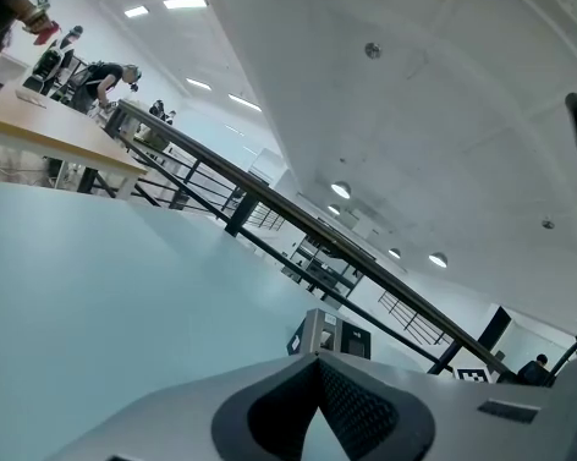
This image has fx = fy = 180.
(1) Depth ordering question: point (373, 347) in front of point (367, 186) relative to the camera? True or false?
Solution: true
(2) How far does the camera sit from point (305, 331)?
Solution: 0.28 meters
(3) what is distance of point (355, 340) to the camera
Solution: 0.29 meters
